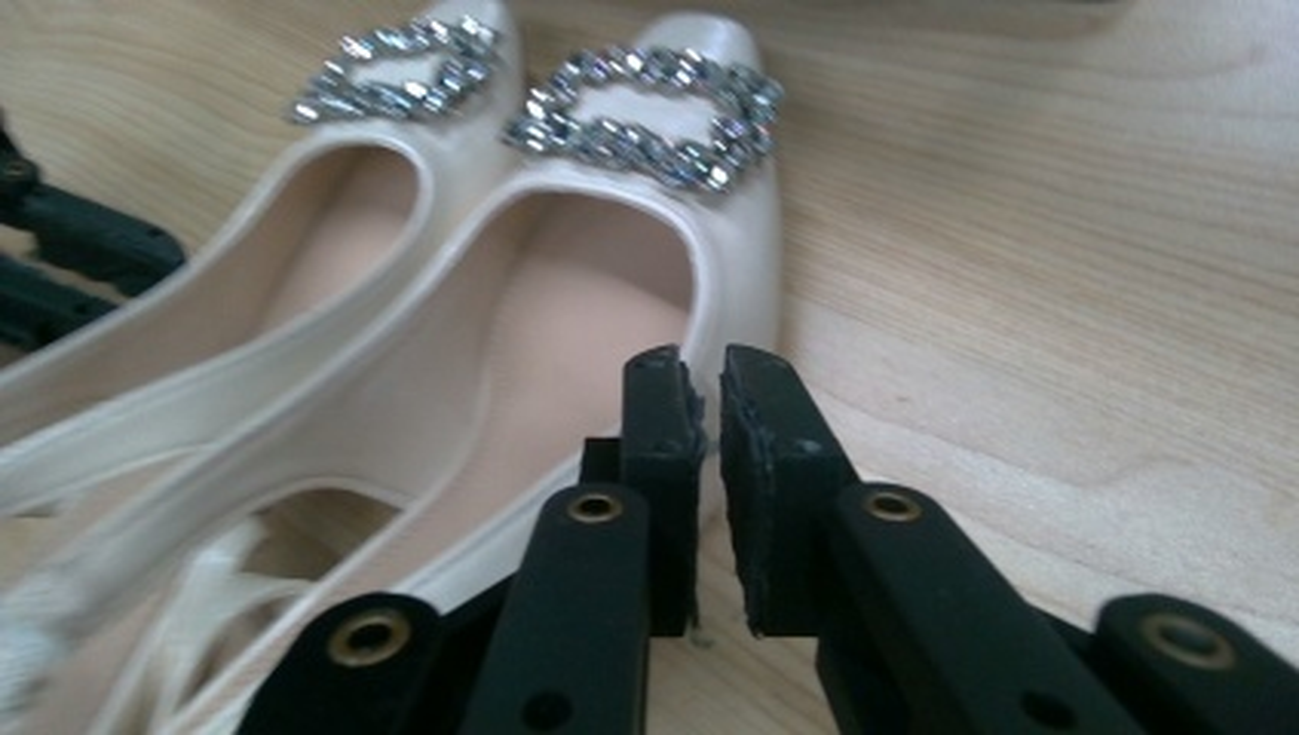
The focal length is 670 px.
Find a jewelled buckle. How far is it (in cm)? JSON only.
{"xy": [700, 166], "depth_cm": 13.2}
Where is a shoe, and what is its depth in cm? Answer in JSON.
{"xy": [611, 258], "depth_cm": 18.3}
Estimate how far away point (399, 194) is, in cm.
19.7
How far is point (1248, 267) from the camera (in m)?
0.133
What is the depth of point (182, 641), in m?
0.174
